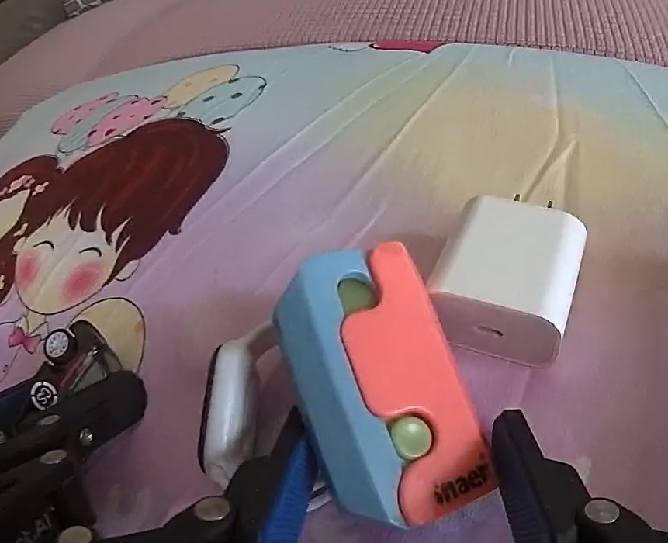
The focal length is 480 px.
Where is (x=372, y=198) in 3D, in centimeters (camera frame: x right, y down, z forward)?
(1.5, -2.9, 19.1)

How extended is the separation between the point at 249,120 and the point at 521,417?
0.22 metres

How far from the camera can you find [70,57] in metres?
0.66

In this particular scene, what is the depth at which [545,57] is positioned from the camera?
24.6 centimetres

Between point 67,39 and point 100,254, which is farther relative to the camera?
point 67,39

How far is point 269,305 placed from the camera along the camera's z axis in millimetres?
170

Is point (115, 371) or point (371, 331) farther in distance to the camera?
point (115, 371)

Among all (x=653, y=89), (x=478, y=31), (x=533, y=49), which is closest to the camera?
(x=653, y=89)

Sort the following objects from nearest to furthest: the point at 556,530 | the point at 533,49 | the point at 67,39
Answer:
the point at 556,530, the point at 533,49, the point at 67,39

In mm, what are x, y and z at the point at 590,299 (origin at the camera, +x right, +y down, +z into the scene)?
(82, 8, 138)

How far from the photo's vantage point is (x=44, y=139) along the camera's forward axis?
13.74 inches

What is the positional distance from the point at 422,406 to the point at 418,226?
0.09 metres

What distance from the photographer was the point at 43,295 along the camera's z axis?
217 mm

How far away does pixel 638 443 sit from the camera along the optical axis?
10.5cm

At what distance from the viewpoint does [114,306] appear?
195 millimetres

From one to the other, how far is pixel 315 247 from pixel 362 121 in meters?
0.09

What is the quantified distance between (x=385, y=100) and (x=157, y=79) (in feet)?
0.75

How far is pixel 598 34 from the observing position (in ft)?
0.90

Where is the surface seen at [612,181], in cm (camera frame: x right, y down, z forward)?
(11.0, -3.8, 16.5)

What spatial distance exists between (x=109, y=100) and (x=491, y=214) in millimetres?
351

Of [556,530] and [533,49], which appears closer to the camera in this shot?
[556,530]

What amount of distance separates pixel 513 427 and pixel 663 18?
1.245 ft

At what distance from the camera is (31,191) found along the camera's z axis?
0.29m
